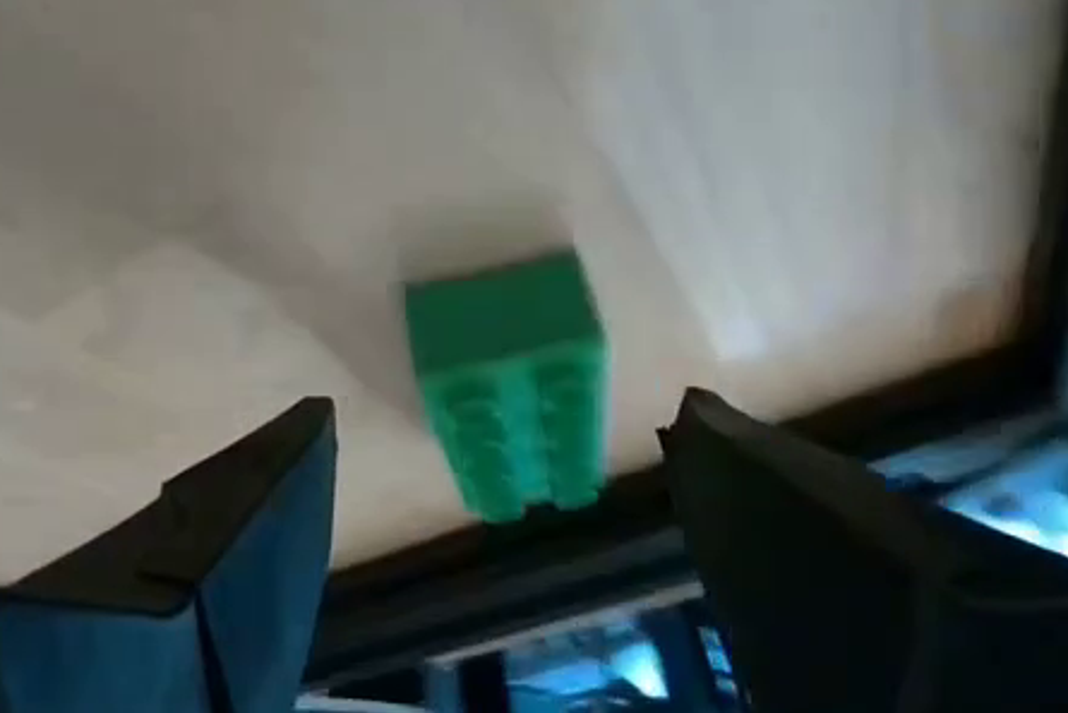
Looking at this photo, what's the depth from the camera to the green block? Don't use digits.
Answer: five inches
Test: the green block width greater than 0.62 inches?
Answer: yes
